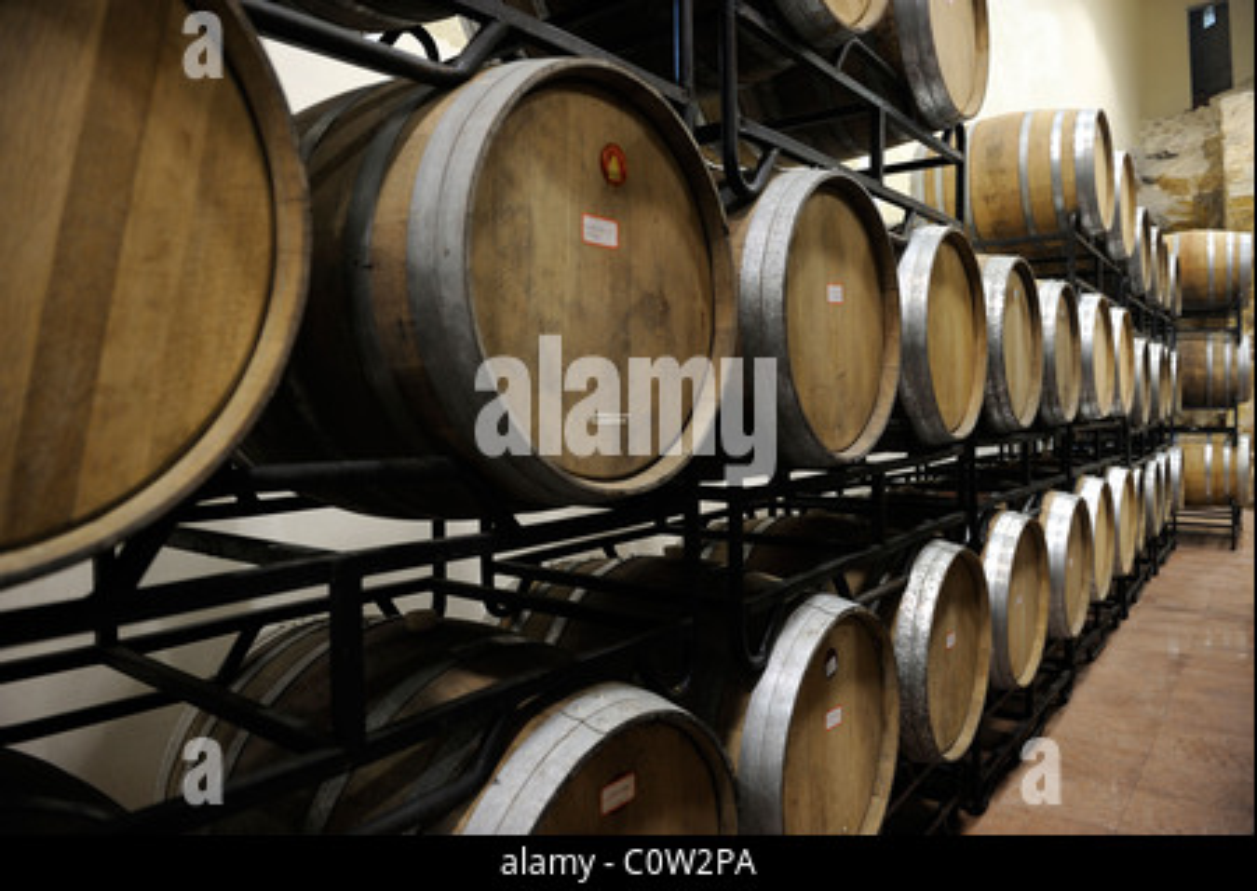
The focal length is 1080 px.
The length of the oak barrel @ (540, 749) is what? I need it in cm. about 95 centimeters
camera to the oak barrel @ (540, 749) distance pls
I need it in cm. about 179 centimeters
